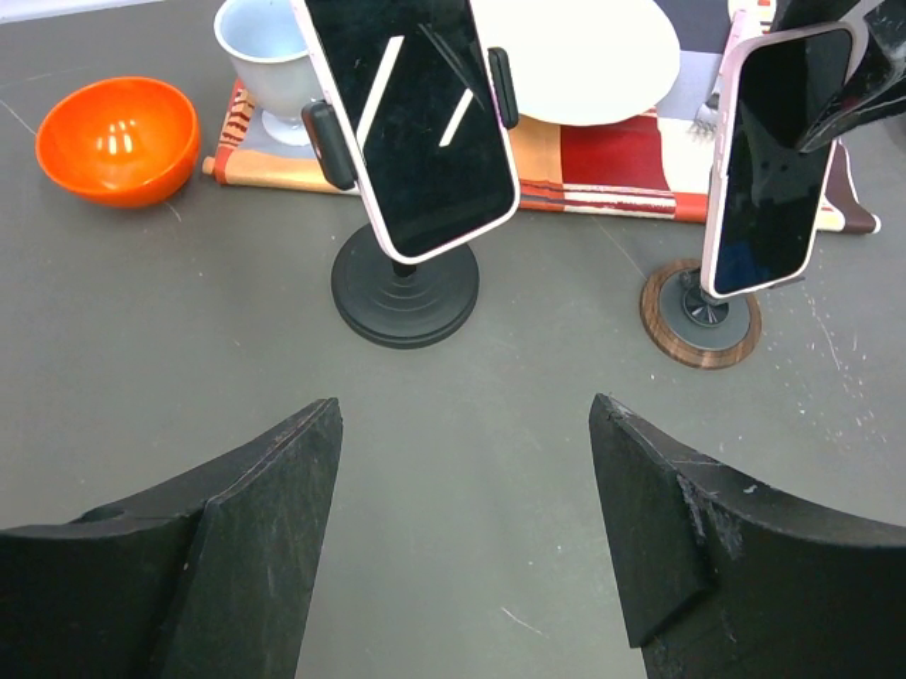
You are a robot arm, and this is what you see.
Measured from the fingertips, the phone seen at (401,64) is 0.155 m away.
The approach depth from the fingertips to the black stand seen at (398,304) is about 0.198 m.
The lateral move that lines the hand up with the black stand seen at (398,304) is 0.048 m left.
